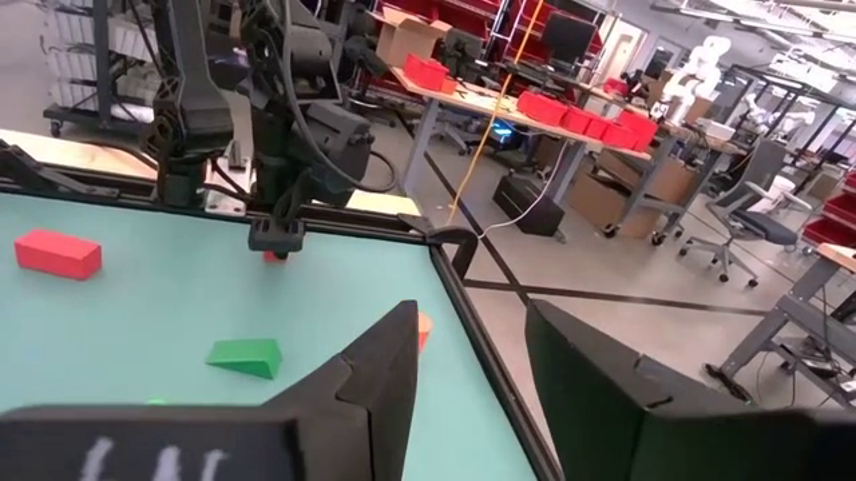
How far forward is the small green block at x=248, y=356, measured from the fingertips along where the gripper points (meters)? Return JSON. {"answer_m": 0.232}
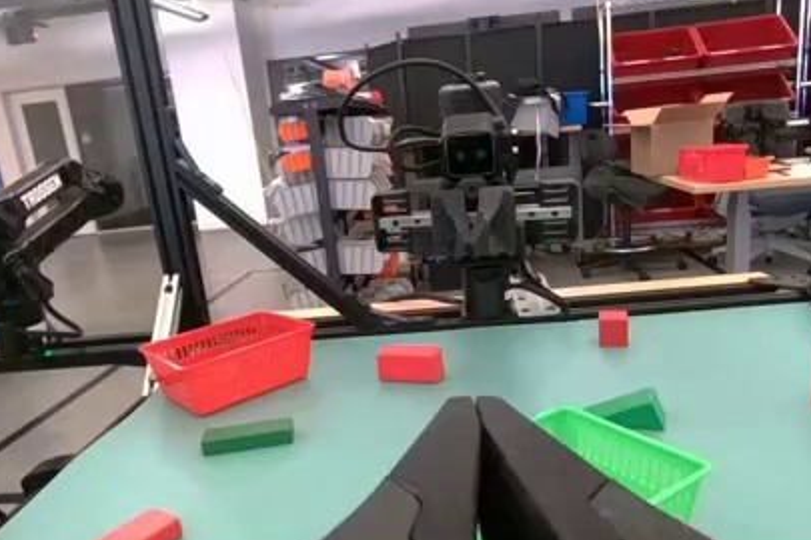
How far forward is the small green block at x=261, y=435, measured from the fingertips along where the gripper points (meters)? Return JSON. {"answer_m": 0.364}
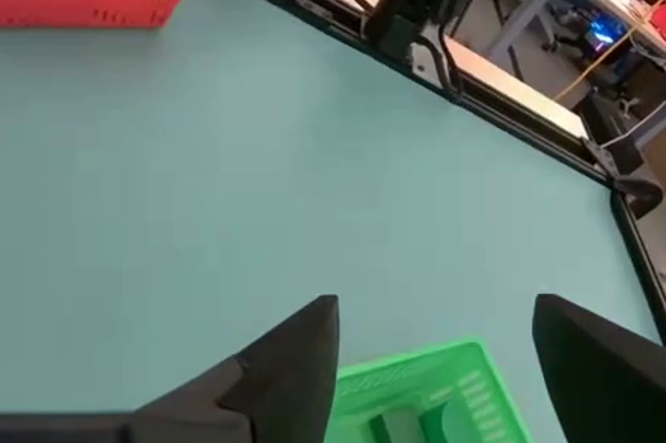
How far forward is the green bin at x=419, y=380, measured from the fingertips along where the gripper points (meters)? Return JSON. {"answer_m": 0.144}
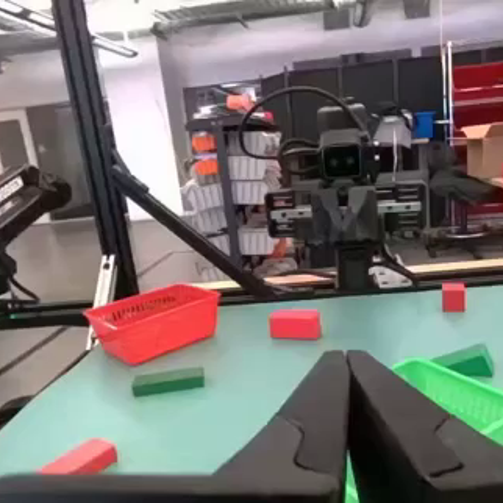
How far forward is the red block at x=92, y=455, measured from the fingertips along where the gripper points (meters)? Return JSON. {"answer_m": 0.241}
